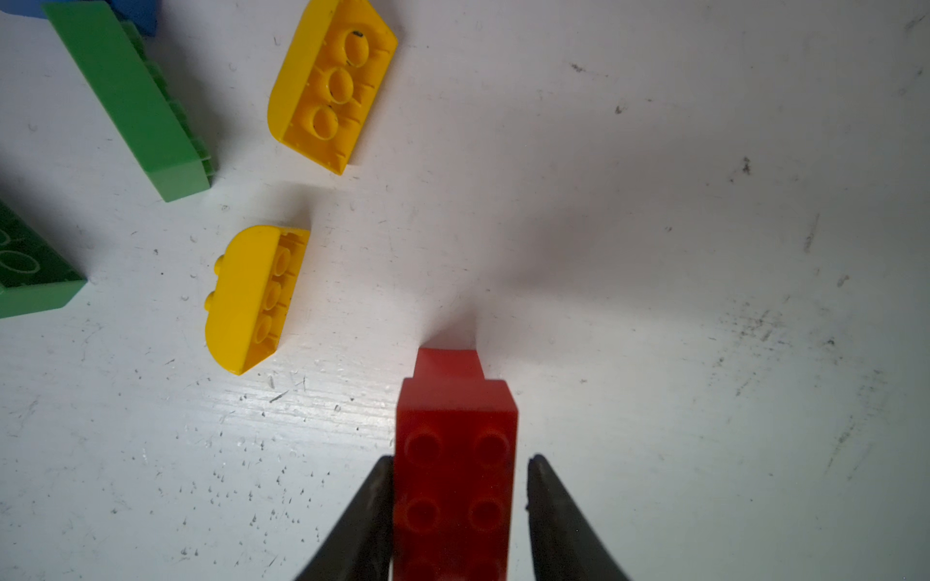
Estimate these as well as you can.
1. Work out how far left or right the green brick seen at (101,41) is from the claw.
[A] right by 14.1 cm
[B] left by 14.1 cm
[B] left by 14.1 cm
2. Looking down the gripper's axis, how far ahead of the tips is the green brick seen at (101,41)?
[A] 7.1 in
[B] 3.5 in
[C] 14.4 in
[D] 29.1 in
[B] 3.5 in
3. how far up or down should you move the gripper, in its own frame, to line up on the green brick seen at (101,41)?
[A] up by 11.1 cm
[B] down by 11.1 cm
[A] up by 11.1 cm
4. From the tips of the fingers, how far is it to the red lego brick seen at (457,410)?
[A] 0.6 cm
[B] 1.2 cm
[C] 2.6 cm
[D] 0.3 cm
[C] 2.6 cm
